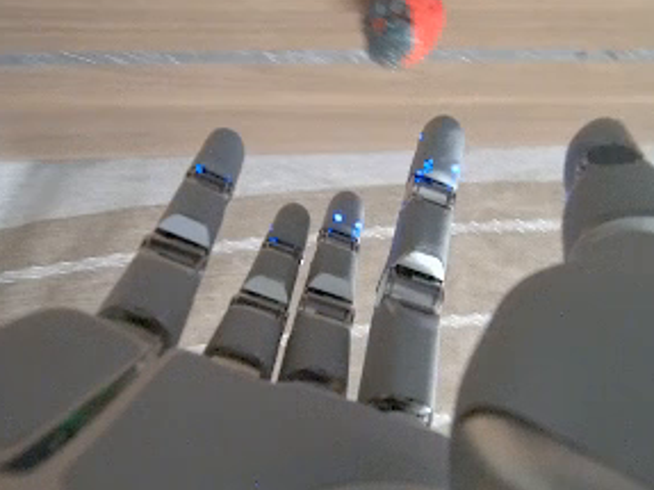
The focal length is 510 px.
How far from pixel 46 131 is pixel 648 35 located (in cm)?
50.7

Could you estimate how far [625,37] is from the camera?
34.0cm

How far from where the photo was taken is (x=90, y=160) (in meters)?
0.610

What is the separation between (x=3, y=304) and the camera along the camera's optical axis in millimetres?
598

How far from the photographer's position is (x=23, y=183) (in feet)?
1.995

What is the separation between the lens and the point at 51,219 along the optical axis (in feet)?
1.987

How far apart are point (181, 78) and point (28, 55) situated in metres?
0.093

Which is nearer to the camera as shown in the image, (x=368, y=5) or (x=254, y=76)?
(x=368, y=5)

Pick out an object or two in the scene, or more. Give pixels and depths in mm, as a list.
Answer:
- toy strawberry (404, 17): 258 mm

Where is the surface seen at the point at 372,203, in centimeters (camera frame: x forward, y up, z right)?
(61.5, 4.5, 5.8)

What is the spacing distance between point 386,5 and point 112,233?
450mm

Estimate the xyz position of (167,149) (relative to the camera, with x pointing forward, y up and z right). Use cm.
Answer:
(57.2, 9.4, -16.8)

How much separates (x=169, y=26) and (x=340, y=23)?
0.331 feet

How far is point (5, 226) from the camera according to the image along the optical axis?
1.983 feet

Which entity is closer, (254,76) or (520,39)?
(520,39)

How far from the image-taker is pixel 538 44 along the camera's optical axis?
13.72 inches

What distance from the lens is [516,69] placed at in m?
0.391

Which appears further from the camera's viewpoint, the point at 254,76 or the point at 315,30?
the point at 254,76
